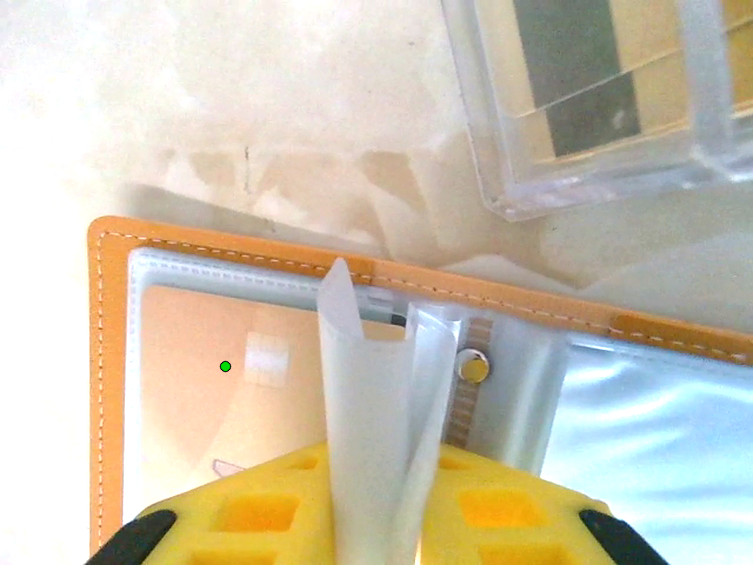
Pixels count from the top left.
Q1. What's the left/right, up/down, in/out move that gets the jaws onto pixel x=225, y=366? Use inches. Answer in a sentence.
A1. Seen from the gripper's frame, the fingertips reach pixel x=225, y=366 by moving 1.2 in left, 0.7 in up and 0.3 in forward.

